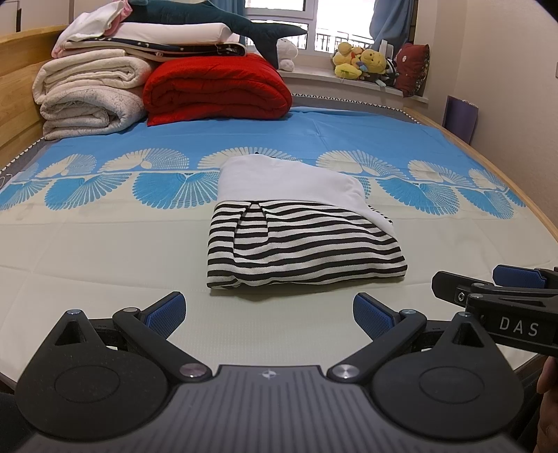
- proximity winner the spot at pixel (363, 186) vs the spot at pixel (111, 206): the spot at pixel (111, 206)
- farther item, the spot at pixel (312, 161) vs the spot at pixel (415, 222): the spot at pixel (312, 161)
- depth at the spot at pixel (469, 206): 55.5 centimeters
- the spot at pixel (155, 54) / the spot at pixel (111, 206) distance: 72.2 centimeters
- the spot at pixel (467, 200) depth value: 57.5 centimeters
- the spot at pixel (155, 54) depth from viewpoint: 76.5 centimeters
